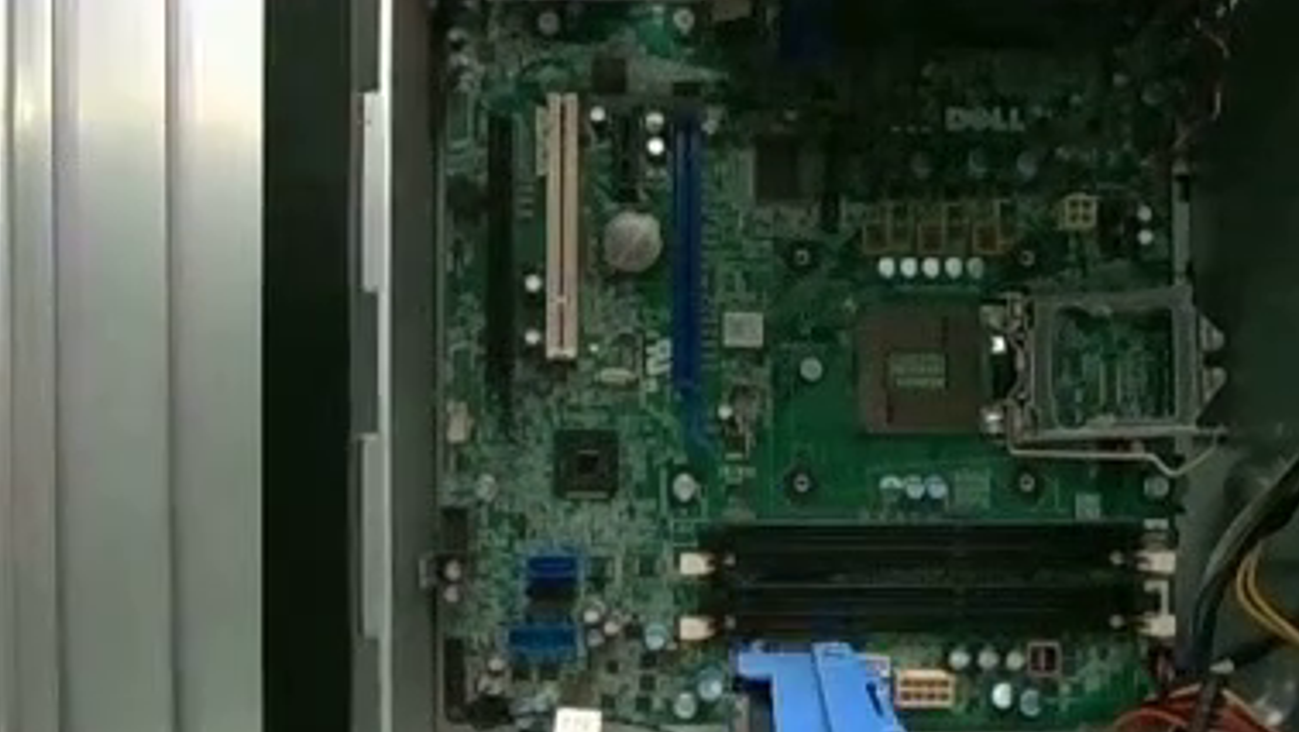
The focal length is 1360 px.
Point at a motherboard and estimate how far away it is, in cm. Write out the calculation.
Location: (819, 341)
Edges: (445, 364), (1197, 364)
Size in the image = 1197 - 445 = 752 px
Actual size ≈ 24.3 cm
Depth = focal length × actual size / size in the image = 1360 × 24.3 / 752 = 43.9 cm
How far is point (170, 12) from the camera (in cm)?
47.1
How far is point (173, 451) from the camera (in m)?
0.470
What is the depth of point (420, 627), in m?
0.429
